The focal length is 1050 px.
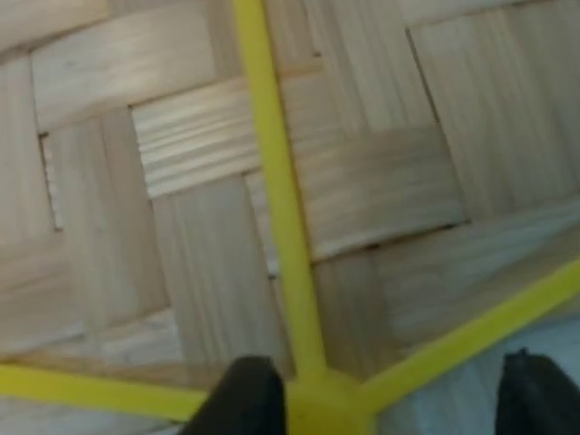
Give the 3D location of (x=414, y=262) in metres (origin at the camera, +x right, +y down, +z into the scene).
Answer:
(0.017, 0.006, 0.141)

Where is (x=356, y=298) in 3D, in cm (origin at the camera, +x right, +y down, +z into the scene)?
(0.9, 1.1, 14.1)

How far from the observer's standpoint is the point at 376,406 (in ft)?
0.45

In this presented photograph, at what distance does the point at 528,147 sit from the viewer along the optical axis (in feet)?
0.47

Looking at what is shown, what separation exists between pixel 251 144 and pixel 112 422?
42mm

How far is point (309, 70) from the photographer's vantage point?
0.15 m

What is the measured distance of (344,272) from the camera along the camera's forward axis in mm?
141

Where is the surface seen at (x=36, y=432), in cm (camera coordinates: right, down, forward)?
(-3.5, 2.9, 14.9)

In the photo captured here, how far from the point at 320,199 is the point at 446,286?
0.068 feet

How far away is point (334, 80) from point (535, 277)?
3.9 cm

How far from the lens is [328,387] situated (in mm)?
135

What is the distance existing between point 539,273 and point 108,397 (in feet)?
0.20

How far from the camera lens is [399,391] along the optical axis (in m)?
0.14

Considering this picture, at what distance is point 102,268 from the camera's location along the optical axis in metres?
0.15

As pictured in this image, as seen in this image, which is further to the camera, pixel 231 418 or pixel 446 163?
pixel 446 163

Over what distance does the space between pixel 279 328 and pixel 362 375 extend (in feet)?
0.04

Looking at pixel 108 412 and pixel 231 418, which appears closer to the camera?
pixel 231 418

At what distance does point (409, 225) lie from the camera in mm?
141

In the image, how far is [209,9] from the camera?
0.15m
